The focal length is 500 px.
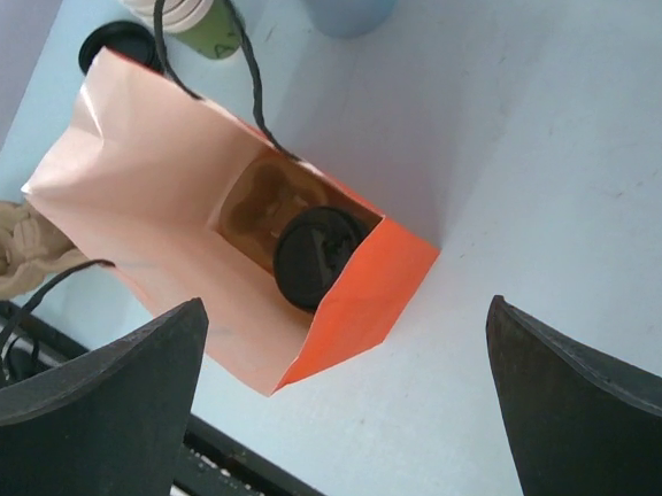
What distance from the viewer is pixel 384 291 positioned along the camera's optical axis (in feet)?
1.20

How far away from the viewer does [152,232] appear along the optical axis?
40.2 centimetres

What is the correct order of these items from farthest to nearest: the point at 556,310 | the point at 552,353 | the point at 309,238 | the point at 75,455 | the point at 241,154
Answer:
1. the point at 241,154
2. the point at 556,310
3. the point at 309,238
4. the point at 552,353
5. the point at 75,455

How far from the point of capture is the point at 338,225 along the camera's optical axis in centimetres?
40.0

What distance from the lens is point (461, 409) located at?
1.573ft

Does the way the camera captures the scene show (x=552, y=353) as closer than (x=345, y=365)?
Yes

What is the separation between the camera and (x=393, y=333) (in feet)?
1.66

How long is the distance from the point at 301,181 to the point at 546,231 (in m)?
0.25

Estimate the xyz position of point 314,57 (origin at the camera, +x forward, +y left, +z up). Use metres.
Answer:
(0.566, 0.019, 0.216)

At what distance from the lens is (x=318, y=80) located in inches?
22.07

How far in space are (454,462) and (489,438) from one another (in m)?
0.04

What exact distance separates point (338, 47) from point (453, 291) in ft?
0.98

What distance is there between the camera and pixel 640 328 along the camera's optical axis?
1.439 feet

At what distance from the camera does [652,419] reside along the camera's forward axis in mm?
67

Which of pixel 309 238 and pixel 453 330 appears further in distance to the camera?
pixel 453 330

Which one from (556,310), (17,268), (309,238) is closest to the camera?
(309,238)

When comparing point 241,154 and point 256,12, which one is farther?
point 256,12

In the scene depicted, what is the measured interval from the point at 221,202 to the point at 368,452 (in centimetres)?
30.1

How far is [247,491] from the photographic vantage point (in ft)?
1.76

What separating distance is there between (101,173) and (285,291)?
163mm

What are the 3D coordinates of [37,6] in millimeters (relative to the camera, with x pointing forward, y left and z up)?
(707, 410, 338)

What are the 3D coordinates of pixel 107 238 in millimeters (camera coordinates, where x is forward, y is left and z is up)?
(333, 148, 6)

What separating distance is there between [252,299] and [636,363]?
349mm
